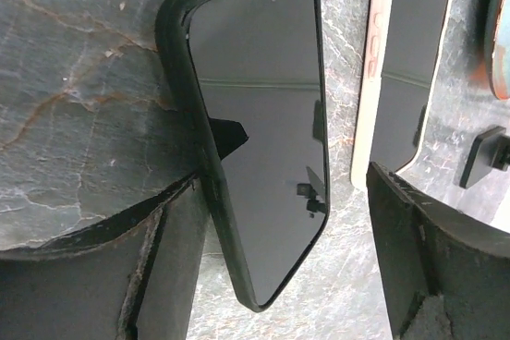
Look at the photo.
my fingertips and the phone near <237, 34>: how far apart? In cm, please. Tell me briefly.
6 centimetres in a straight line.
